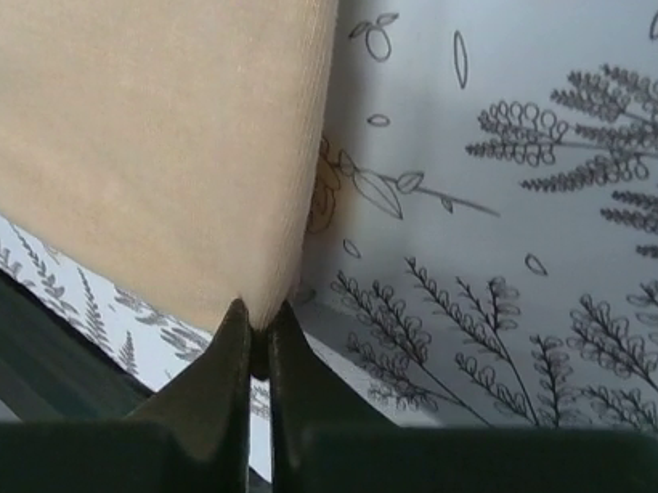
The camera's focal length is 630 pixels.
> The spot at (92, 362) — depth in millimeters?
248 millimeters
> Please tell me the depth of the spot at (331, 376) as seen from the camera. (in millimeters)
98 millimeters
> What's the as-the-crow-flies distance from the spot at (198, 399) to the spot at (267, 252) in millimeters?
50 millimeters
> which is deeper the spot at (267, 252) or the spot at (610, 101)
The spot at (267, 252)
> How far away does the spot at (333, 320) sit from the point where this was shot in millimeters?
146 millimeters
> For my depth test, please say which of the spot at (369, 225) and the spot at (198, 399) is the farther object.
The spot at (369, 225)
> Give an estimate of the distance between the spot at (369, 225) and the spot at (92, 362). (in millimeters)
168 millimeters
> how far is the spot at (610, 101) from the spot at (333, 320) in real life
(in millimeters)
77 millimeters
